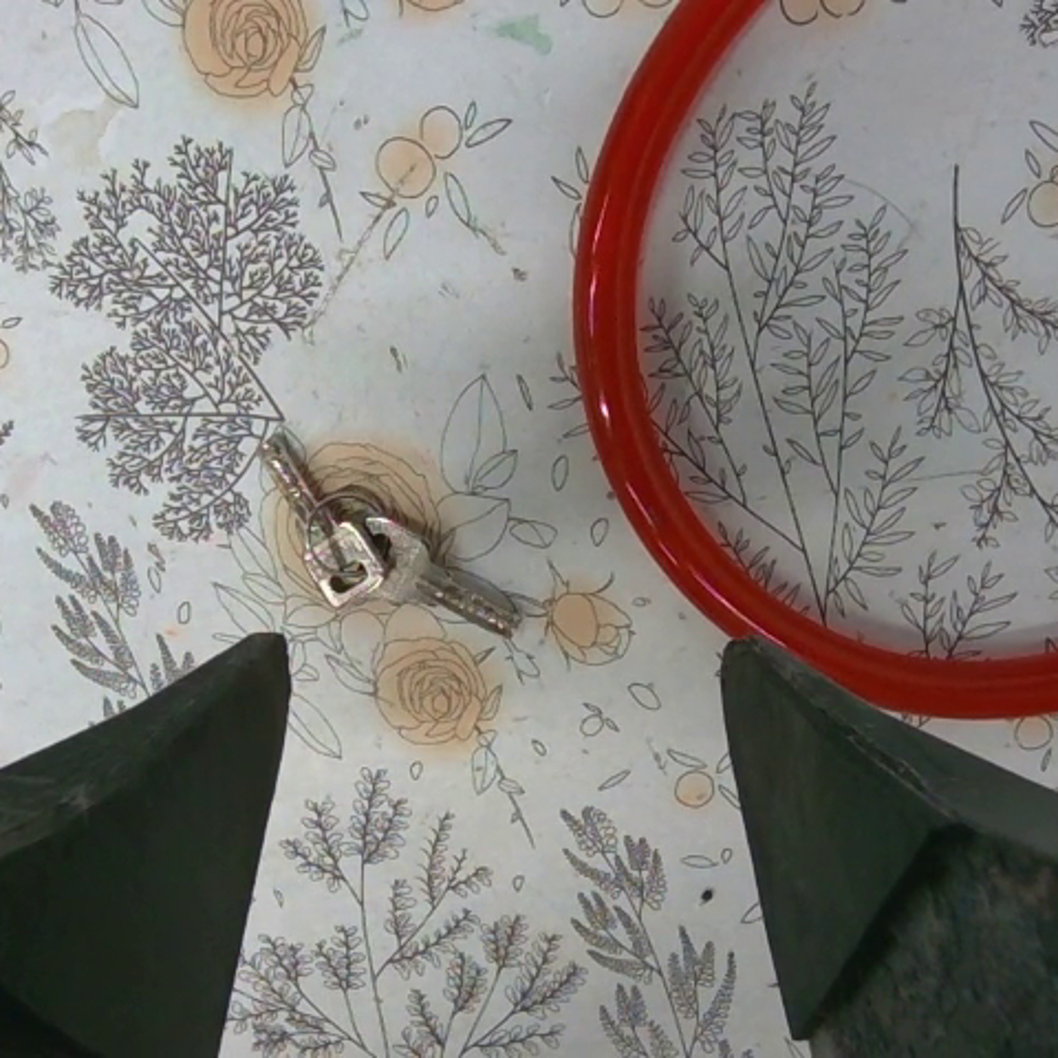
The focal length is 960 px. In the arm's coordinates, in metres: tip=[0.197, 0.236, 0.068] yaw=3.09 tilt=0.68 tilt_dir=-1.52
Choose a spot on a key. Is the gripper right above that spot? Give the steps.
Key: at (419, 583)
Going straight down, the gripper lands at: (533, 565)
Error right in the image ≈ -0.026 m
Error up in the image ≈ -0.004 m
Image right, in the arm's axes = (cos(yaw), sin(yaw)) = (cos(3.09), sin(3.09)) = (-0.999, 0.052)
Image up, in the arm's axes = (-sin(yaw), cos(yaw)) = (-0.052, -0.999)
Move = error right · image right + error up · image up = -0.026 · (-0.999, 0.052) + (-0.004) · (-0.052, -0.999) = (0.026, 0.003) m
Goal = tip + move = (0.197, 0.236) + (0.026, 0.003) = (0.223, 0.239) m
Length of the move = √(0.026² + 0.003²) = 0.026 m
Lined up (within 0.02 m)? 0.026 ≥ 0.02, so no
